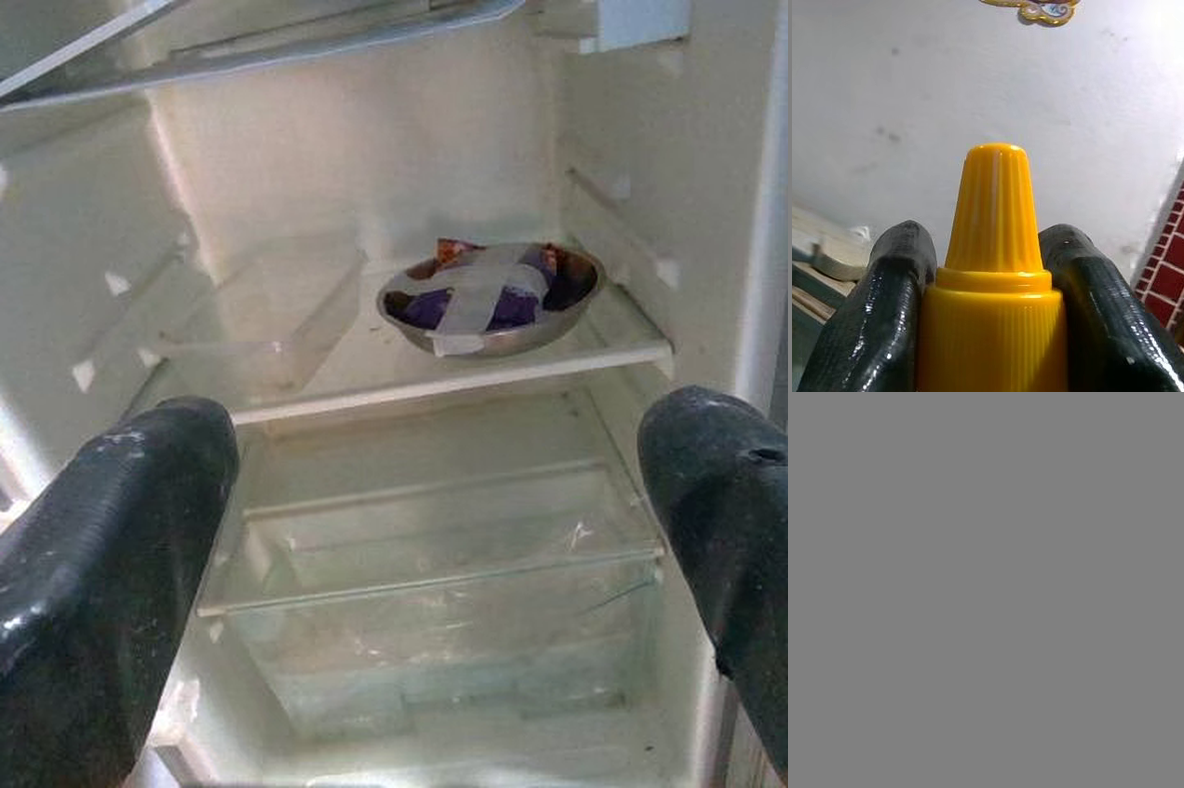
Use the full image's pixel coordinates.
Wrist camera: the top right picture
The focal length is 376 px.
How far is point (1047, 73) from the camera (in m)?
0.825
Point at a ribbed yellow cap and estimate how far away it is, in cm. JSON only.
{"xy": [992, 307], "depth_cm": 6.4}
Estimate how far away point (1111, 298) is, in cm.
6.5
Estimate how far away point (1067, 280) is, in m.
0.073
